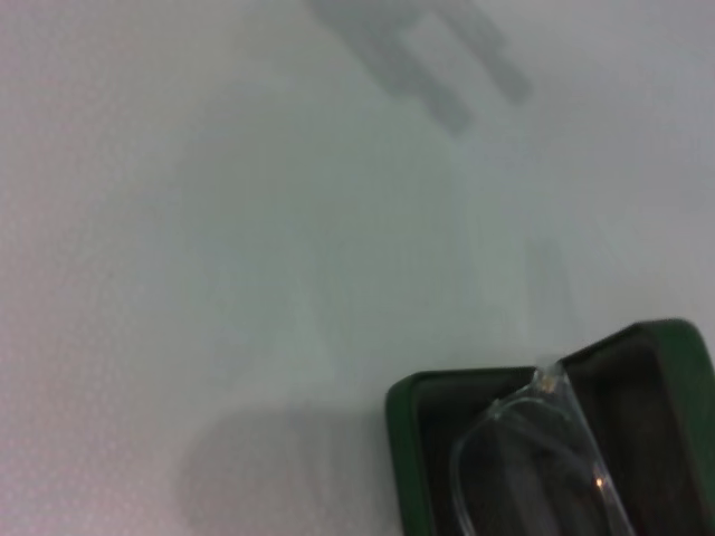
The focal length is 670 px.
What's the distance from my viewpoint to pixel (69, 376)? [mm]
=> 205
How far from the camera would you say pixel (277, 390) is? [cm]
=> 23.5
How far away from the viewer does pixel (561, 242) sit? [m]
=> 0.329
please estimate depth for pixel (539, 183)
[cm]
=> 33.8
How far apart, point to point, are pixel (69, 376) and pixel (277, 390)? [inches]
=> 2.6
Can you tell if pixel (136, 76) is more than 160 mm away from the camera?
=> yep
